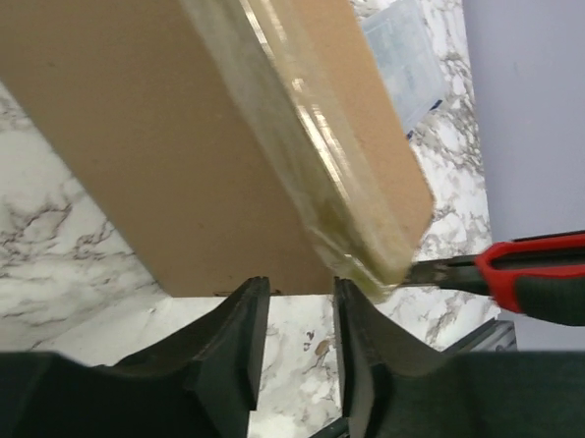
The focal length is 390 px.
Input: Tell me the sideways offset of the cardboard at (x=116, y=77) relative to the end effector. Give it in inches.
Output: 3.1 inches to the left
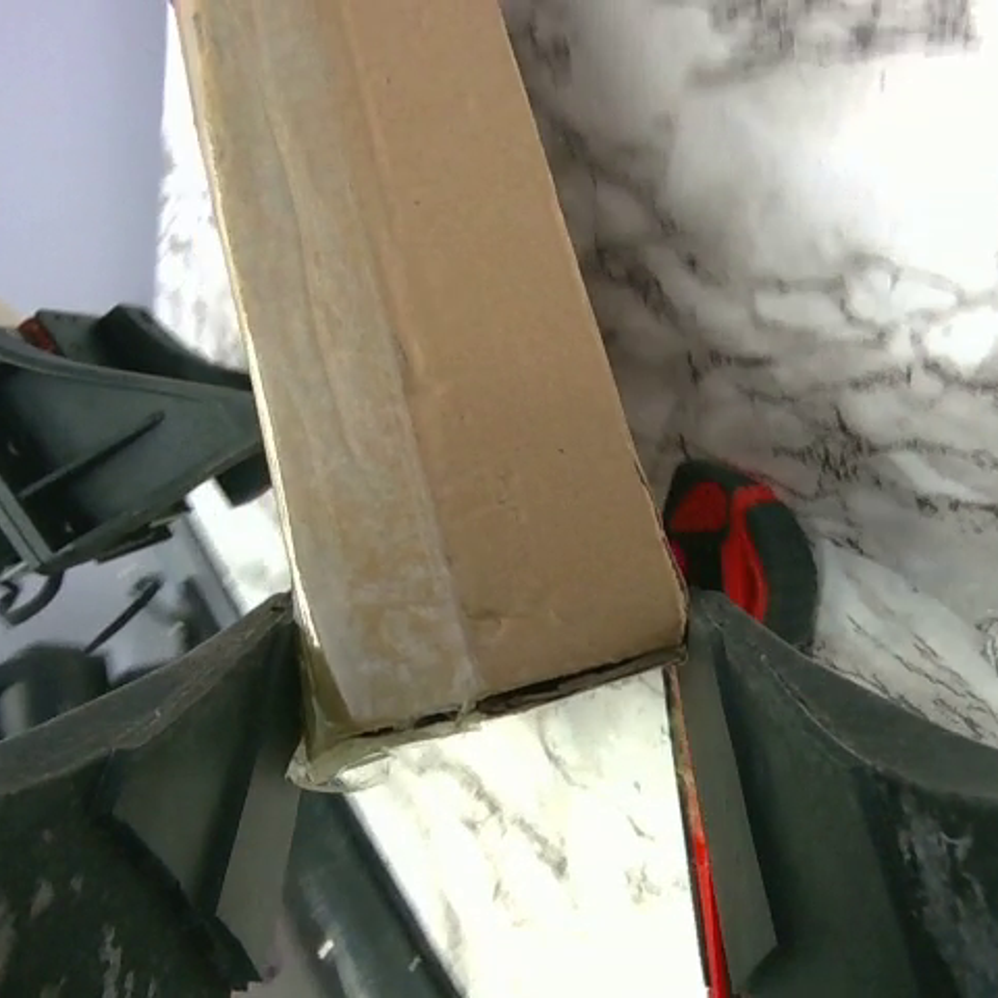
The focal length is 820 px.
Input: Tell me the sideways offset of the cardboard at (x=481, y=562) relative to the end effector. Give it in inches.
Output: 0.1 inches to the left
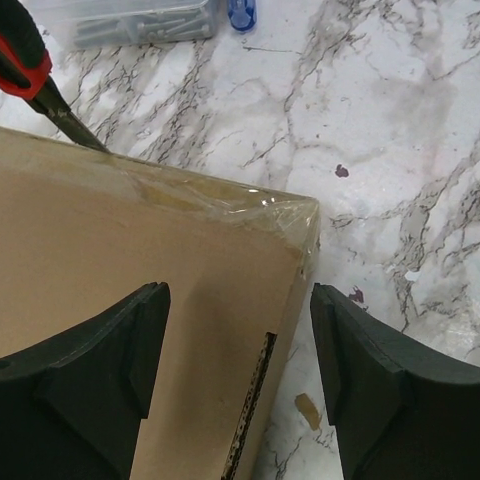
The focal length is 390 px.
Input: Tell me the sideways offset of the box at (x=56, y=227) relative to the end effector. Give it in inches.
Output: 3.3 inches to the left
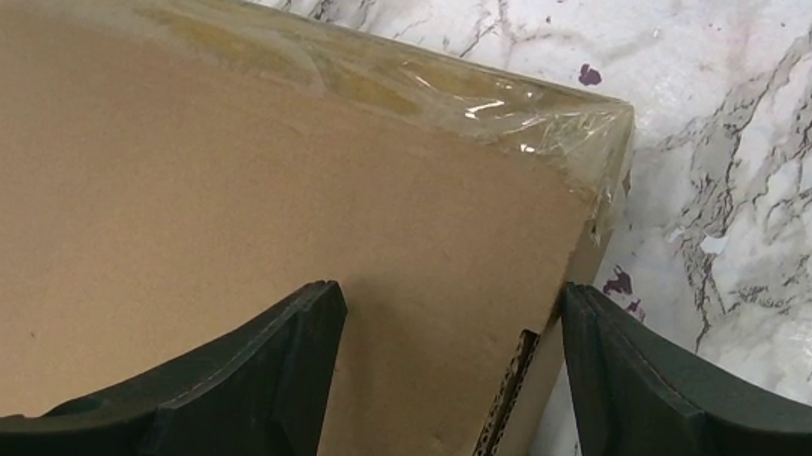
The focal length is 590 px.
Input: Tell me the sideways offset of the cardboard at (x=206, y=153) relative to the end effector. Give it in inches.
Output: 2.9 inches to the left
